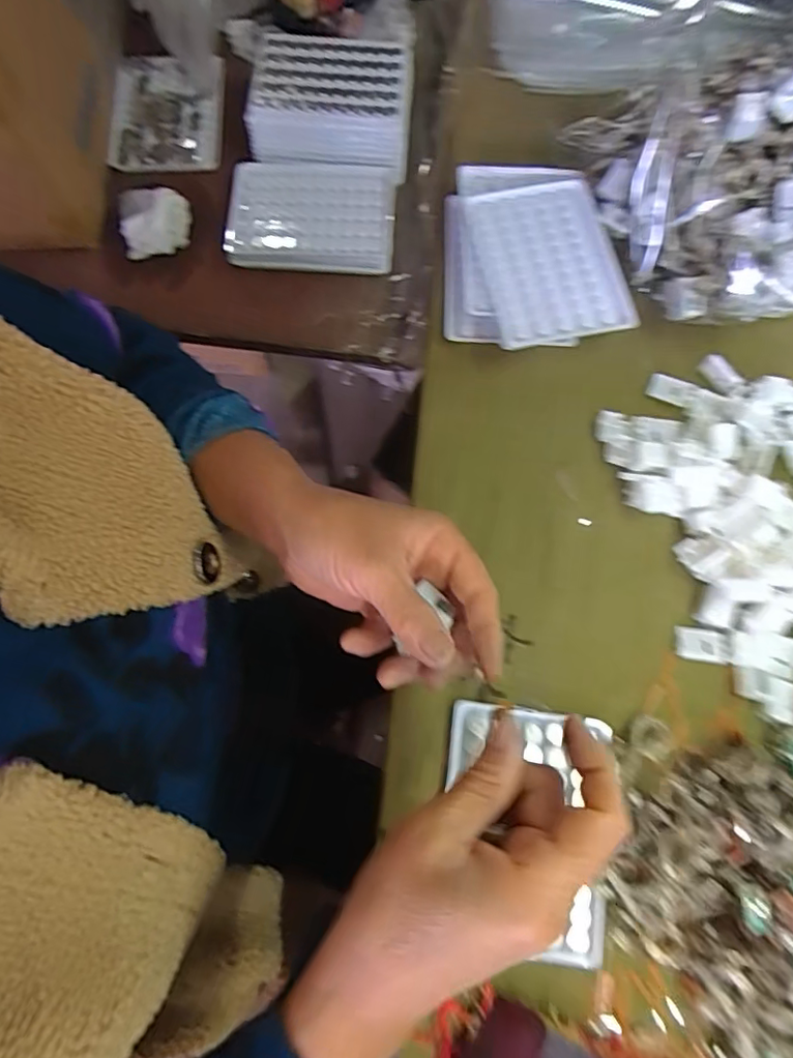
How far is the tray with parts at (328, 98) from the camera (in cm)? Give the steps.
Edges: (245, 108), (410, 108)
True size ~ 13.7 cm
Apparent size = 410 - 245 = 165 px
Focal length ~ 580 px
Distance = focal length * true size / apparent size = 580 * 13.7 / 165 = 48.2 cm
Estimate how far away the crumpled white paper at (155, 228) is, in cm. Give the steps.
Edges: (155, 187), (155, 257)
True size ~ 5.8 cm
Apparent size = 257 - 187 = 70 px
Distance = focal length * true size / apparent size = 580 * 5.8 / 70 = 48.1 cm
